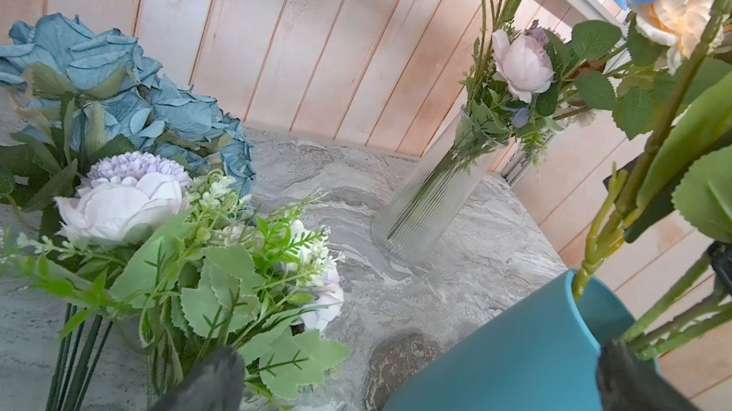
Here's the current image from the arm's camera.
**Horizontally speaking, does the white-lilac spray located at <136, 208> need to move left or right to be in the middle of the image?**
right

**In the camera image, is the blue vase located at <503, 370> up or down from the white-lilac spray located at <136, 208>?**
down

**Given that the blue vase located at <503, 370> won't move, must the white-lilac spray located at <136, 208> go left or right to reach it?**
right

